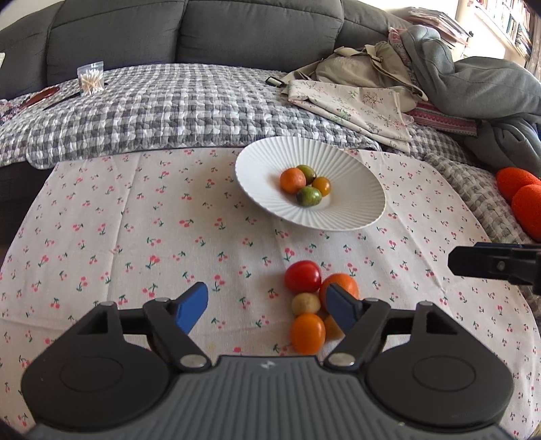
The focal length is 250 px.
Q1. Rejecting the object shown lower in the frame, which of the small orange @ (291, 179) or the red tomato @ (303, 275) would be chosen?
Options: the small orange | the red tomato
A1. the small orange

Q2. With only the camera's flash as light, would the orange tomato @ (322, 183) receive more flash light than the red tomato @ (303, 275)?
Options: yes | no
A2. no

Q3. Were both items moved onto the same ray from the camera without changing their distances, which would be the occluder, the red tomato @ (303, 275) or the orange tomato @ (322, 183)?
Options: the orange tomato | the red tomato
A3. the red tomato

